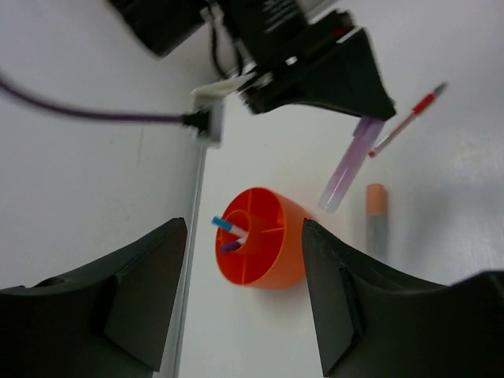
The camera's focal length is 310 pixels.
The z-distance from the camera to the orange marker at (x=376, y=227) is 16.0 inches.
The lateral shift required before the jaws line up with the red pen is 9.7 inches to the right.
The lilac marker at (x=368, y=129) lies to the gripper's right.
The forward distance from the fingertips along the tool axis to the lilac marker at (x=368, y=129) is 5.3 inches.
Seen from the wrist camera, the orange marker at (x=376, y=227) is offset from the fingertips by 6.7 inches to the right.
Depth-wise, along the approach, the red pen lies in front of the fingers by 11.0 inches.
